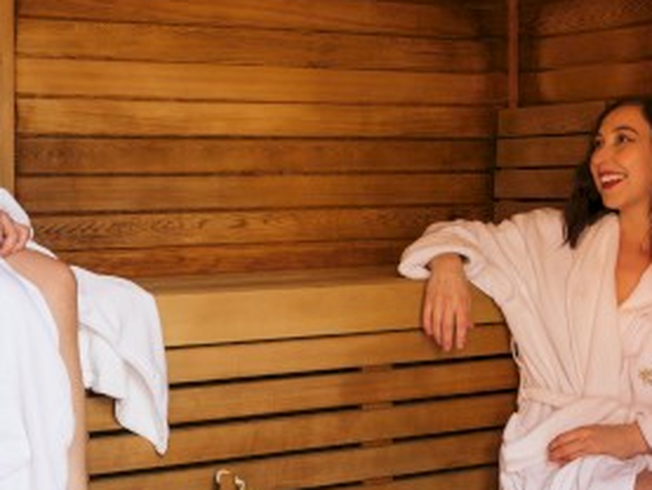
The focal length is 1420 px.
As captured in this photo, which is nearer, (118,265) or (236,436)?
(236,436)

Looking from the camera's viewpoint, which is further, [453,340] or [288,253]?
[288,253]

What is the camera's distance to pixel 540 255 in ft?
9.85

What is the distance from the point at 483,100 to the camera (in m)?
3.85

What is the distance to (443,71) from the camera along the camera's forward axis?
12.5ft

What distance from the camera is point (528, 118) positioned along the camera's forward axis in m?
3.71

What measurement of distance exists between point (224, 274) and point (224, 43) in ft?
1.86

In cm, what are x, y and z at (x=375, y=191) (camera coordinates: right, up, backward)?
(13, 14, -370)

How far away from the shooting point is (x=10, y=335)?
2.34 m

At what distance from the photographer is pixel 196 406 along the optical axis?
8.90 ft

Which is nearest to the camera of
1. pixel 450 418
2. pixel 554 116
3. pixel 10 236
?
pixel 10 236

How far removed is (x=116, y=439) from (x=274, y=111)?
3.84 feet

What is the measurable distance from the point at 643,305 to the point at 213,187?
44.3 inches

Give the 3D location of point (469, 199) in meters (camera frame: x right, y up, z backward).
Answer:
(0.38, 0.12, -3.85)

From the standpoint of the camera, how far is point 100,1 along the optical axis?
10.8 ft

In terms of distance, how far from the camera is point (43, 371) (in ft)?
7.80

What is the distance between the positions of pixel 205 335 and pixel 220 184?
0.80m

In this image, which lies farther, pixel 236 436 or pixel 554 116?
pixel 554 116

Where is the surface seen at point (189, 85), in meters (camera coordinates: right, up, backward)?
(-0.33, 0.38, -3.41)

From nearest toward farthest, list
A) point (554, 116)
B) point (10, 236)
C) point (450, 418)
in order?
1. point (10, 236)
2. point (450, 418)
3. point (554, 116)

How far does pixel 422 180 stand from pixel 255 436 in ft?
3.93

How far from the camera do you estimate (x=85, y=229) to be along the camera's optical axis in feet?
10.7

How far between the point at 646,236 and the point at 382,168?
0.97m
